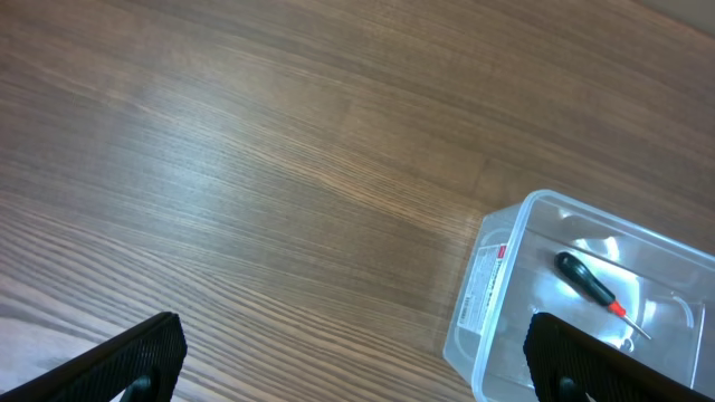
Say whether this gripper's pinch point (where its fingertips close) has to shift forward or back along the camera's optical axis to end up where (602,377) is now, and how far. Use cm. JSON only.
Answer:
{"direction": "back", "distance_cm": 2.8}

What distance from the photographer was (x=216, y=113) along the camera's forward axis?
37.4 cm

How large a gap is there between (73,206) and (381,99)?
325 mm

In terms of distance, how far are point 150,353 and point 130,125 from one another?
0.352m

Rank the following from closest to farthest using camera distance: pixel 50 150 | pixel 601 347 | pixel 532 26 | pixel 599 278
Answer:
pixel 601 347 < pixel 50 150 < pixel 599 278 < pixel 532 26

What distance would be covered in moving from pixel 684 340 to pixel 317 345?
41.9cm

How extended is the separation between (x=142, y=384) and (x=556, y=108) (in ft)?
1.571

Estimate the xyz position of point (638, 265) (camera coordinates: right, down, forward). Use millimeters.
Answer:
(325, 73, 417)

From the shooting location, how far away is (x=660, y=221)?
0.431m

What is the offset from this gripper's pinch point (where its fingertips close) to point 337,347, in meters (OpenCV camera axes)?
(-0.019, 0.110, 0.263)

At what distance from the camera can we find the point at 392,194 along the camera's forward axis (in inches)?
15.28

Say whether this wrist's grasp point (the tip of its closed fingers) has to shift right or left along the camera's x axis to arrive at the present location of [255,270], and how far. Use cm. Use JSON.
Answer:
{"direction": "left", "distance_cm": 10.1}

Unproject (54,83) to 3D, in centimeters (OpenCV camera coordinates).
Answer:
(-30.2, -11.9, 35.6)

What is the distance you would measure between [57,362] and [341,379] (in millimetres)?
257

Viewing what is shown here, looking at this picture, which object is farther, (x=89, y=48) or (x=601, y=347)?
(x=89, y=48)

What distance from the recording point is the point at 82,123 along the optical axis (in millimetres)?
354

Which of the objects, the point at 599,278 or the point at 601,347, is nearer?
the point at 601,347

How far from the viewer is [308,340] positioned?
0.355m

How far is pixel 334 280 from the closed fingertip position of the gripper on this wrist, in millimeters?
276

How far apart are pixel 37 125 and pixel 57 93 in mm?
37

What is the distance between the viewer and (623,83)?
451 millimetres

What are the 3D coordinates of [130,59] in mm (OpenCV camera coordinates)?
(-235, -147, 370)

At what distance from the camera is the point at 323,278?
0.366m

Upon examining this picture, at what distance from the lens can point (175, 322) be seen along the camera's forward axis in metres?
0.094

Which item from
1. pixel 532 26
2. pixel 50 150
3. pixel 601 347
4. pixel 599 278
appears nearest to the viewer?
pixel 601 347

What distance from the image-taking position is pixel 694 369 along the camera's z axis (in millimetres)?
409
